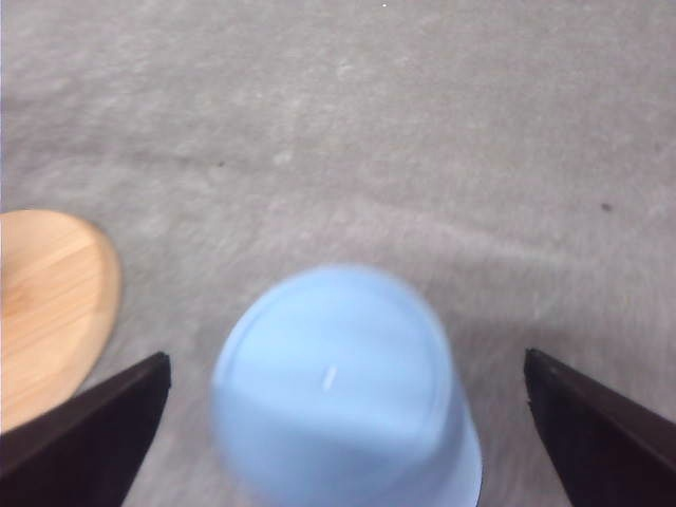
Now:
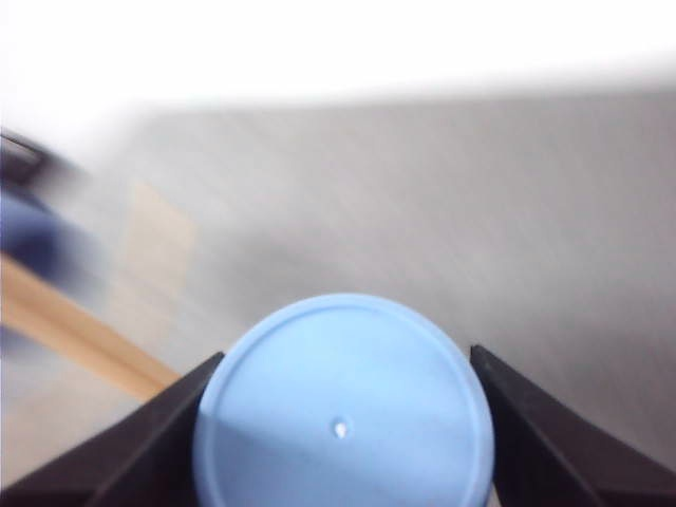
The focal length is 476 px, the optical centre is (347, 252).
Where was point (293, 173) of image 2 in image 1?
[35, 18]
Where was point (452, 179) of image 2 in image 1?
[243, 14]
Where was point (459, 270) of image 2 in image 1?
[259, 102]
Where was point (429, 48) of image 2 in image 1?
out of view
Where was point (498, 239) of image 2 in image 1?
[298, 68]
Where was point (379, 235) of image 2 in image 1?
[159, 74]
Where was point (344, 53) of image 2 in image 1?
out of view
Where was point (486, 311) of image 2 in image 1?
[292, 136]
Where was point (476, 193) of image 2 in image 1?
[272, 27]
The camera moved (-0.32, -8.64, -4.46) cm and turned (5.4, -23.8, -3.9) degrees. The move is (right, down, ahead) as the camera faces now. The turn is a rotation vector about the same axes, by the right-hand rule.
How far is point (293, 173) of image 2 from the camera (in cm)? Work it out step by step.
Match in image 1: (35, 18)
Lens distortion: small
With the camera's turn undone = (35, 18) rotated by (-5.4, 23.8, 3.9) degrees = (286, 90)
Parallax in y = 90 - 173 = -83 px
Pixels from centre = 90 - 252 = -162 px
Depth = (focal length * move down - pixels from centre * move ahead) / parallax = (476 * (-8.64) - (-162) * (-4.46)) / (-83) = (-4112.64 - 722.52) / (-83) = -4835.16 / (-83) = 58.3 cm
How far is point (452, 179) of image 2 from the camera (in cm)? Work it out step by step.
Match in image 1: (243, 14)
Lens distortion: small
With the camera's turn undone = (243, 14) rotated by (-5.4, 23.8, 3.9) degrees = (458, 68)
Parallax in y = 68 - 179 = -111 px
Pixels from centre = 68 - 252 = -184 px
Depth = (focal length * move down - pixels from centre * move ahead) / parallax = (476 * (-8.64) - (-184) * (-4.46)) / (-111) = (-4112.64 - 820.64) / (-111) = -4933.28 / (-111) = 44.4 cm
